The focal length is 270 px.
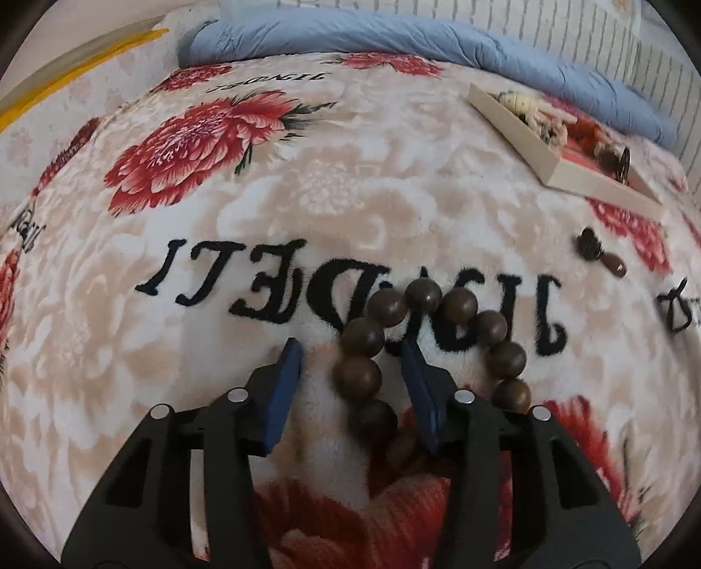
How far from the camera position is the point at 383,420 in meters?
0.098

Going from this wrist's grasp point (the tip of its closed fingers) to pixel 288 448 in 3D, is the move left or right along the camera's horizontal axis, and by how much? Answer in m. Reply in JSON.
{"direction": "left", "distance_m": 0.025}

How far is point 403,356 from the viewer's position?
11.2cm

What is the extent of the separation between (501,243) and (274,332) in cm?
15.2

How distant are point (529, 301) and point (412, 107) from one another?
274mm

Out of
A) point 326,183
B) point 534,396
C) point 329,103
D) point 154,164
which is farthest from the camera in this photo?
point 329,103

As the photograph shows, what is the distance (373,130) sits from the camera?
24.0 centimetres

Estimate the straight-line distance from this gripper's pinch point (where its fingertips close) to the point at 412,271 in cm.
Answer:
5.6

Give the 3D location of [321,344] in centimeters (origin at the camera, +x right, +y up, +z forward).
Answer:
(-1.3, -3.0, 12.2)

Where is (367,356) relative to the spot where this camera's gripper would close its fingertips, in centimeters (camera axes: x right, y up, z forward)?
(0.8, 0.0, -1.5)

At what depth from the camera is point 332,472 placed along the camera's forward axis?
0.088 meters

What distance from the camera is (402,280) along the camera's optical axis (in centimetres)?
14.6

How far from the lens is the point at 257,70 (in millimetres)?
473

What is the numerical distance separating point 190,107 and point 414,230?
0.447 m

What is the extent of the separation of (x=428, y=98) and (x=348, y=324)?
0.357 m

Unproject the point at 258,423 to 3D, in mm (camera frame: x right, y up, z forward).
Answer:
(-26, -42, 67)

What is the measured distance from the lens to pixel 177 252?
0.155 m

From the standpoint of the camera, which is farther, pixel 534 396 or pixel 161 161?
pixel 161 161

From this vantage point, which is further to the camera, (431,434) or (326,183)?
(326,183)

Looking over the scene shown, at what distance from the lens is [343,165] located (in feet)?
0.660

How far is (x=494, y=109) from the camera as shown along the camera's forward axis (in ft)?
0.869

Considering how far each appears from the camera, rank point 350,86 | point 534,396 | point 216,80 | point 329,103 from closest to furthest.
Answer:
point 534,396 → point 329,103 → point 350,86 → point 216,80

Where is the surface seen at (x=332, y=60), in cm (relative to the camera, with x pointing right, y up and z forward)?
(-4.2, 52.2, 49.1)

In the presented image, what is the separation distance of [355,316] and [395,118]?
0.242m

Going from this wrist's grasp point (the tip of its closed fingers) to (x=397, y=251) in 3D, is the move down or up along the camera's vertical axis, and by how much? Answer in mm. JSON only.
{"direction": "up", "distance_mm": 51}

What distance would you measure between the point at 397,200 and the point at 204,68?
0.883 m

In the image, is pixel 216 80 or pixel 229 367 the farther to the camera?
pixel 216 80
